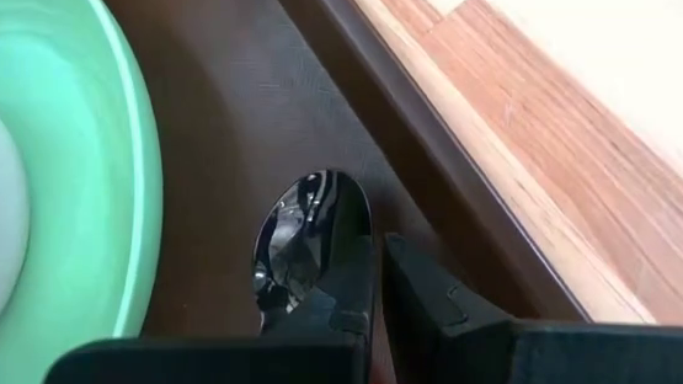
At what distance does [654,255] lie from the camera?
0.123m

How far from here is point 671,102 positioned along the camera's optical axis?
12.7cm

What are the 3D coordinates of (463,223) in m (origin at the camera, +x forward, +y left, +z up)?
(0.121, -0.037, -0.009)

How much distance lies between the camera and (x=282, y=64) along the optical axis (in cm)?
16.2

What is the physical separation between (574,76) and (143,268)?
0.511 ft

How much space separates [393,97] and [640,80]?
8.1 centimetres

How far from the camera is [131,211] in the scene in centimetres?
16.5

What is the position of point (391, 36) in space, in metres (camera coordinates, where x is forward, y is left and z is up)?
(0.151, -0.019, 0.060)

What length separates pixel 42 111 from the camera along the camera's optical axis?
0.184 metres

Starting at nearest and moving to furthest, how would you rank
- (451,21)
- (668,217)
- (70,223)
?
(668,217) < (451,21) < (70,223)

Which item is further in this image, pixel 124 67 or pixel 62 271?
pixel 62 271

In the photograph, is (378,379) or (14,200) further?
(14,200)

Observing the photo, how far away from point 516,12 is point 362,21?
0.186 ft

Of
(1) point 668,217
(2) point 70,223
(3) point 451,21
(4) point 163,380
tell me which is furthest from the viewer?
(2) point 70,223

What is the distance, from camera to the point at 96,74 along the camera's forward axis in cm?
17.2

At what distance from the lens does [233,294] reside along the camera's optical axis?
0.158 m

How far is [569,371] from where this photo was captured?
36 millimetres

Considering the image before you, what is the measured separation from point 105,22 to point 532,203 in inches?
6.22

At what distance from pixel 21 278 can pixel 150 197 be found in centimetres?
10.1

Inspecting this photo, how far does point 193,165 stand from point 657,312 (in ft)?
0.564

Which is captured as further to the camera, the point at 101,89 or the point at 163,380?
the point at 101,89

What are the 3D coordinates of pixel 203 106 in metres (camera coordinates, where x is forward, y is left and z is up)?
(0.171, 0.060, 0.037)

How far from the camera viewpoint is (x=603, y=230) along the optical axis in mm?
127
